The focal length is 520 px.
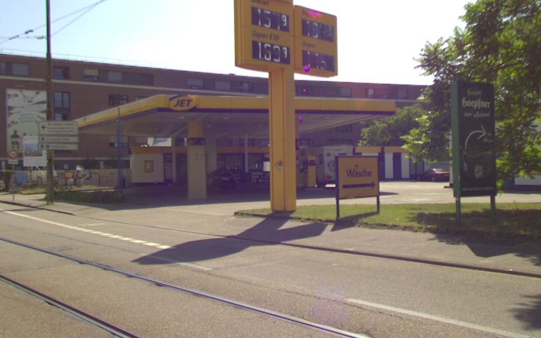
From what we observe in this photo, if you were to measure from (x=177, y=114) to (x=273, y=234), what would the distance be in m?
18.9

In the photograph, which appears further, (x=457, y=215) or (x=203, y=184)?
(x=203, y=184)

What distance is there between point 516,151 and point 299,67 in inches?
277

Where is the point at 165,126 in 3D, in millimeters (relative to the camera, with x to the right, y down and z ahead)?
(-7507, -2966, 37212)

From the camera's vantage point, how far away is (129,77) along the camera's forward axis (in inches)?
3055

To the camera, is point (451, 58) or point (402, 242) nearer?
point (402, 242)

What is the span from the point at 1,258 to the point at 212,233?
16.8 ft

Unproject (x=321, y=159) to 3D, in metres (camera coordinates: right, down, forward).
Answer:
(3.52, -0.66, 35.47)

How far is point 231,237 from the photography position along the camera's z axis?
1256 cm

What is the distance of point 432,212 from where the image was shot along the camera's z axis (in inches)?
549

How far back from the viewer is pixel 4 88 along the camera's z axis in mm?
69701

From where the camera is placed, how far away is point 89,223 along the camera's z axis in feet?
58.7

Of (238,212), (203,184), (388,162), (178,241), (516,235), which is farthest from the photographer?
(388,162)

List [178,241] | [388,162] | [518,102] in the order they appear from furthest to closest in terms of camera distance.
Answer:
[388,162]
[518,102]
[178,241]

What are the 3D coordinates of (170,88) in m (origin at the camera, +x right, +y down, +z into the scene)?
(-15.40, -12.09, 80.50)

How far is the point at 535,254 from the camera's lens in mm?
8315

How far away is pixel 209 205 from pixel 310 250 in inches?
556

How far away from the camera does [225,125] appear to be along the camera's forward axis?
3759 centimetres

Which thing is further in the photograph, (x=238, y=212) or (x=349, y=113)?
(x=349, y=113)

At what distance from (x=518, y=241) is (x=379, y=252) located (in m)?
2.77

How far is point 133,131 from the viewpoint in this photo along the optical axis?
4084cm

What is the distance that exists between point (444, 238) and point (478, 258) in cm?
218

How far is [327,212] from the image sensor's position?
50.7 ft
